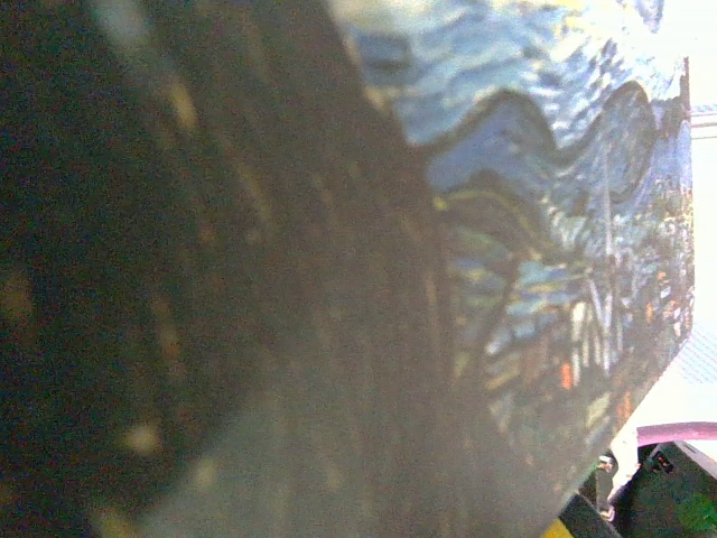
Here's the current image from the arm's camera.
Could you check if the point at x=509, y=155 is closer to the camera than 4 centimeters?
[A] Yes
[B] No
[B]
What's the range from the camera to the point at x=207, y=159?
[A] 1.9 centimeters
[B] 3.7 centimeters
[B]
Estimate, in the real 3D scene, the distance from the point at x=372, y=367 to the point at x=217, y=212.
[A] 7.4 centimeters
[B] 5.0 centimeters
[C] 3.3 centimeters
[D] 2.2 centimeters
[D]
Assess if the point at x=372, y=367 is at a larger distance from the camera than the point at x=590, y=359.
[A] Yes
[B] No
[B]
At what distance from the camera does the point at x=569, y=294 appear?
[A] 13.3 centimeters
[B] 6.8 centimeters
[B]
how far away is the point at x=562, y=85 from the camera in this shot
[A] 6.7 centimeters
[B] 4.5 centimeters
[C] 3.1 centimeters
[D] 2.1 centimeters
[A]
The point at x=217, y=212: more than 2 centimeters from the lens or not?
[A] Yes
[B] No
[A]
